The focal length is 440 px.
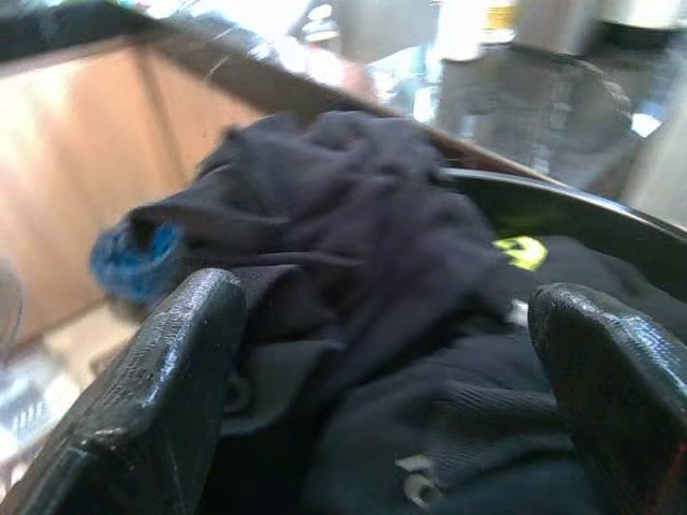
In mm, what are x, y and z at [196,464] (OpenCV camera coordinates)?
(-23, 32, 67)

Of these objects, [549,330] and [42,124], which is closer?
[549,330]

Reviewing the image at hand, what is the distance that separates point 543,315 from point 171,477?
80 mm

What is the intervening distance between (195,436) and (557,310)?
0.242ft

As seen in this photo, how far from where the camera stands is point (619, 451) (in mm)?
72

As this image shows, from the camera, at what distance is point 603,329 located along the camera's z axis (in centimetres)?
7.6

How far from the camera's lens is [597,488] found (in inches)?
3.16

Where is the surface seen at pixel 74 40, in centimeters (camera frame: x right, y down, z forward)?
(-58.4, -46.3, 93.1)

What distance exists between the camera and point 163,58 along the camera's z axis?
85.3cm

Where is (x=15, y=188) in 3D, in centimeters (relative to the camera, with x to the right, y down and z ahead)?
(-76.5, -15.7, 100.3)

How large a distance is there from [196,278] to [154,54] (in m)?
0.97

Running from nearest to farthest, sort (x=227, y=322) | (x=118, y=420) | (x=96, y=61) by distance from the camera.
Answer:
(x=118, y=420) < (x=227, y=322) < (x=96, y=61)

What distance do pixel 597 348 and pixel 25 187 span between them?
1.24m

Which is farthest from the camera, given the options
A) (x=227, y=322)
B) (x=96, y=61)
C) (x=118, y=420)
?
(x=96, y=61)

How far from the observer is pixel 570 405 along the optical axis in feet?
0.28

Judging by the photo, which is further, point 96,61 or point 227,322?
point 96,61

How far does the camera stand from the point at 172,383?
0.211 ft

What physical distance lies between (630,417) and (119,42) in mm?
1163

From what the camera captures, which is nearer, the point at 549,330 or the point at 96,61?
the point at 549,330

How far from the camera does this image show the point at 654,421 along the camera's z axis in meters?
0.07

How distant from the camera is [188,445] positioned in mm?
66

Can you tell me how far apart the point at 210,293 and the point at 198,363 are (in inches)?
0.57

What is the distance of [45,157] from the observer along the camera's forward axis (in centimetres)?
100.1
